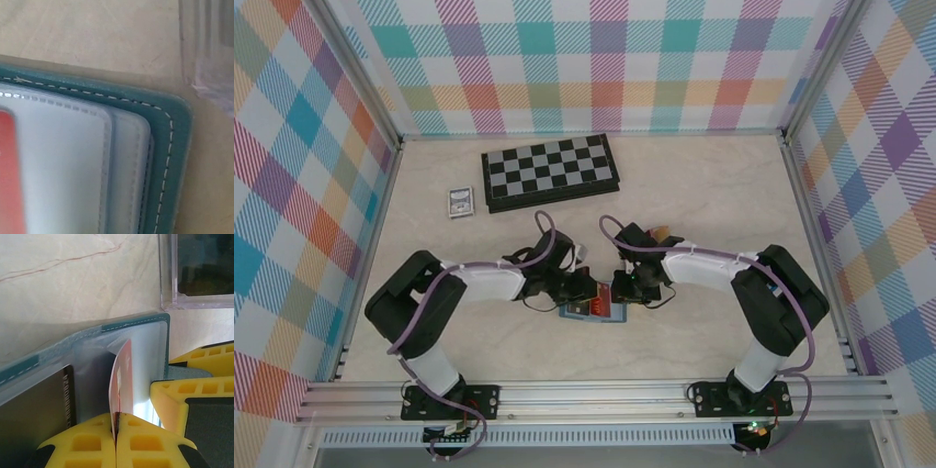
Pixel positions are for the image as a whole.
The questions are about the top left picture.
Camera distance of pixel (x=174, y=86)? It's roughly 75 millimeters from the lens.
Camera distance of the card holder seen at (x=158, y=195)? It's roughly 77 millimeters from the lens.
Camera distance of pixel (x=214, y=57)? It's roughly 70 millimeters from the lens.
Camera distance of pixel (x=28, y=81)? It's roughly 83 millimeters from the lens.
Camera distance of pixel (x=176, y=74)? It's roughly 74 millimeters from the lens.
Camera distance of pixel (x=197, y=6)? It's roughly 68 millimeters from the lens.
